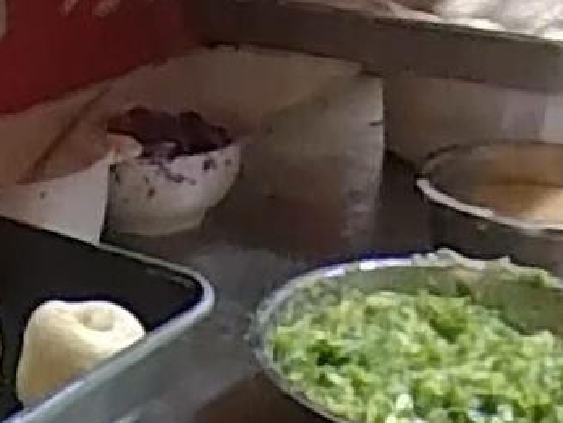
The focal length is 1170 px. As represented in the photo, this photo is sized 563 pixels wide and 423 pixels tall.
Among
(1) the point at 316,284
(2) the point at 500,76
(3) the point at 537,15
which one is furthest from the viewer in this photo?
(3) the point at 537,15

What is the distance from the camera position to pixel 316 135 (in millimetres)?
1324

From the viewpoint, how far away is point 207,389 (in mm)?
824

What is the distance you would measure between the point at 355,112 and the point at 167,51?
0.827 feet

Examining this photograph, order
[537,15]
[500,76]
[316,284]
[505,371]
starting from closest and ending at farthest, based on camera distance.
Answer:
[505,371], [316,284], [500,76], [537,15]

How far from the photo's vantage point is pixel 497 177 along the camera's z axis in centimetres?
102.7

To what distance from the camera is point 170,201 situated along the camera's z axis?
1.029 meters

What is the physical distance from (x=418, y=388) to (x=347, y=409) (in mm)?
44

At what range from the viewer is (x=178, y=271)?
61.5 centimetres

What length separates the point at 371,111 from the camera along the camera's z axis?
1342mm

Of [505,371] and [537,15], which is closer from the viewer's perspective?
[505,371]

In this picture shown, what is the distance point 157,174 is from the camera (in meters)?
1.009

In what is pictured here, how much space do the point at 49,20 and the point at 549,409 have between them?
2.113 feet

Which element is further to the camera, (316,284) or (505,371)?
(316,284)

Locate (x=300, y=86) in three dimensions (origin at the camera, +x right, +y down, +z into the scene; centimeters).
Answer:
(1.9, -13.4, 127.1)

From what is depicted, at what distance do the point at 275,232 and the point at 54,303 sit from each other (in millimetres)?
487

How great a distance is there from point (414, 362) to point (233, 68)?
587mm

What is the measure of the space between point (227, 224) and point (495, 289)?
0.959 ft

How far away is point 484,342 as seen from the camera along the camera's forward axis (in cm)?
72.8

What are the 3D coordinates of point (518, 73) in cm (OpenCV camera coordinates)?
(18.1, -10.5, 92.0)

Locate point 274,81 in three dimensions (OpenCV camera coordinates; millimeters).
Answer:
(-8, -139, 1264)

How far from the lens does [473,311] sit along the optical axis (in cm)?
80.8
